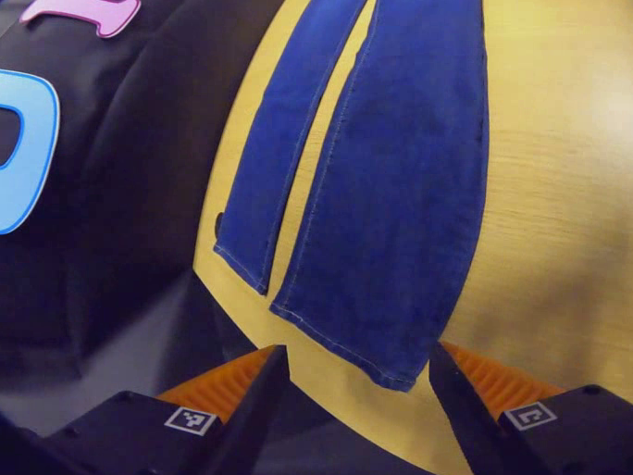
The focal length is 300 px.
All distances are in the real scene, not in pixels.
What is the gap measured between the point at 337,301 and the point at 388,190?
0.120 meters

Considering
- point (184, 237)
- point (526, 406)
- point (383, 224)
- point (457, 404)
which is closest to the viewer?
point (526, 406)

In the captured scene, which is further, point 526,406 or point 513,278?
point 513,278

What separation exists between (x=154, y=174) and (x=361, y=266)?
0.392 m

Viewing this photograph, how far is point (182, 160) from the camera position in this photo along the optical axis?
1.549ft

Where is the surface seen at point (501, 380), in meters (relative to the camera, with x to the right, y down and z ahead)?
(0.071, 0.068, 0.089)

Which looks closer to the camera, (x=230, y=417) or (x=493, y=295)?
(x=230, y=417)

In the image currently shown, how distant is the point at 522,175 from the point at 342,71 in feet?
0.746

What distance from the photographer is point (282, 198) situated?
33.7 centimetres

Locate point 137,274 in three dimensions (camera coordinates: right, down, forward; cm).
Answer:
(-31.2, 7.8, 44.5)

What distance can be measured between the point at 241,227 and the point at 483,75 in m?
0.357

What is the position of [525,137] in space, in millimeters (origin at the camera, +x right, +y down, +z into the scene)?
(130, -70, 142)

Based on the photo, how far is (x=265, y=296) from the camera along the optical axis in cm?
36.3

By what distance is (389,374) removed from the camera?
21.6cm

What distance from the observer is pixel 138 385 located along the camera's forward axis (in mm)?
402

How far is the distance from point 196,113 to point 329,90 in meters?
0.296

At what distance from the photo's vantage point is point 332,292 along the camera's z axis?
266 mm

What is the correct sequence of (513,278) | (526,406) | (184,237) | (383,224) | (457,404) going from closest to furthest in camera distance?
(526,406) → (457,404) → (513,278) → (383,224) → (184,237)

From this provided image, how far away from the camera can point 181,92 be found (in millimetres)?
416

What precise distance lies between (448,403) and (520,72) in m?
0.230

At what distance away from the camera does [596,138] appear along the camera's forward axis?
0.106m

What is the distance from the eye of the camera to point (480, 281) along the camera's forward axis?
6.54 inches

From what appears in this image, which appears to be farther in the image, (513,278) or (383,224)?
(383,224)
